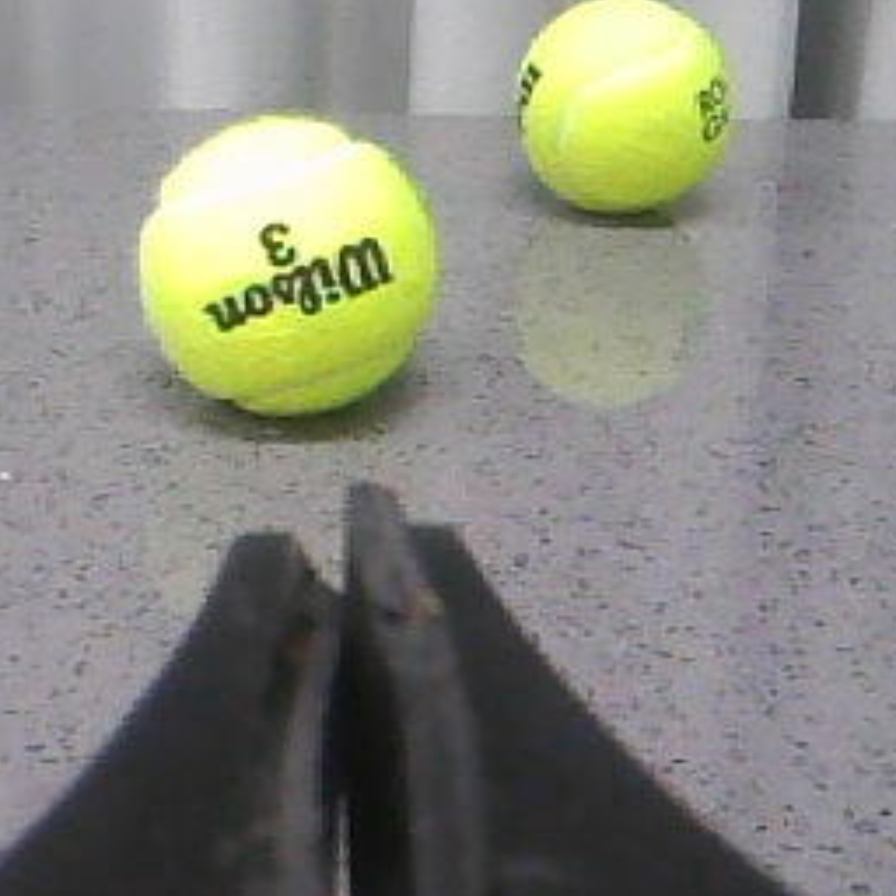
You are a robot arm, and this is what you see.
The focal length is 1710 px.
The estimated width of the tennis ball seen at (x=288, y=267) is 6.4 cm.
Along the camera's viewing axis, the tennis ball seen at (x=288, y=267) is 36.5 cm out.
